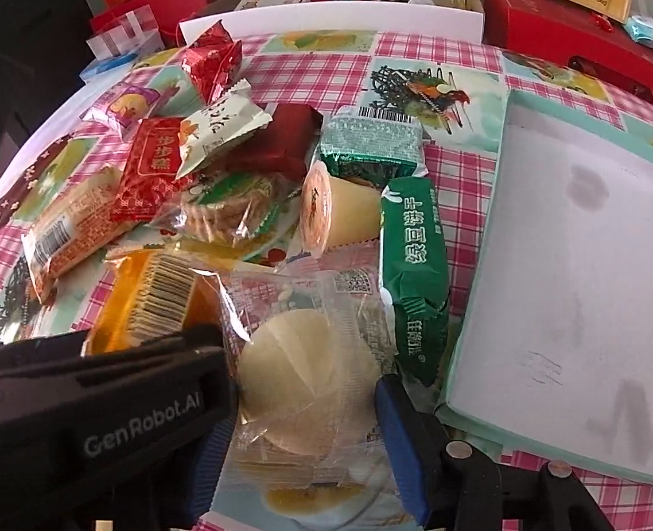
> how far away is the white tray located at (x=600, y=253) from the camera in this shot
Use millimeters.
approx. 163 mm
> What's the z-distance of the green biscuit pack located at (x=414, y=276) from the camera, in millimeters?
approx. 120 mm
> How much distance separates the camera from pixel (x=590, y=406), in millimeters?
approx. 122 mm
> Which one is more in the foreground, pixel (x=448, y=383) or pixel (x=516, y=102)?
pixel (x=448, y=383)
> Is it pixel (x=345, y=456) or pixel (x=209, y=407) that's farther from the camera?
pixel (x=345, y=456)
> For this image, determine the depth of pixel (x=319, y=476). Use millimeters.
approx. 117 mm
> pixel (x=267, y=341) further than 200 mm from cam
no
